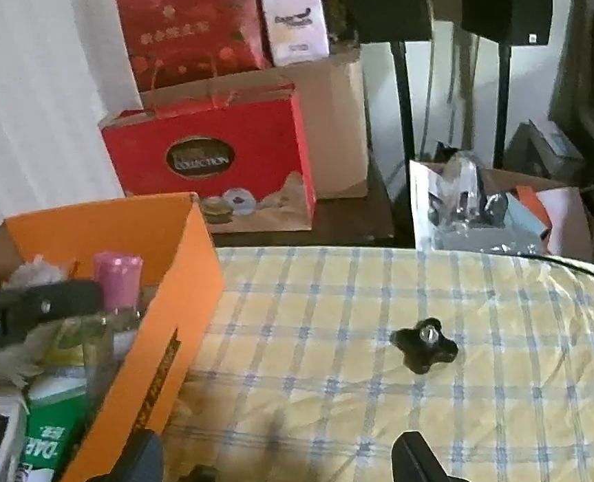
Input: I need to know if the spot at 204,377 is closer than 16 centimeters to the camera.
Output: no
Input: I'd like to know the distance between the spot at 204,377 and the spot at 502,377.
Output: approximately 21.5 centimeters
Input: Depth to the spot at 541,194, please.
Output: approximately 70.0 centimeters
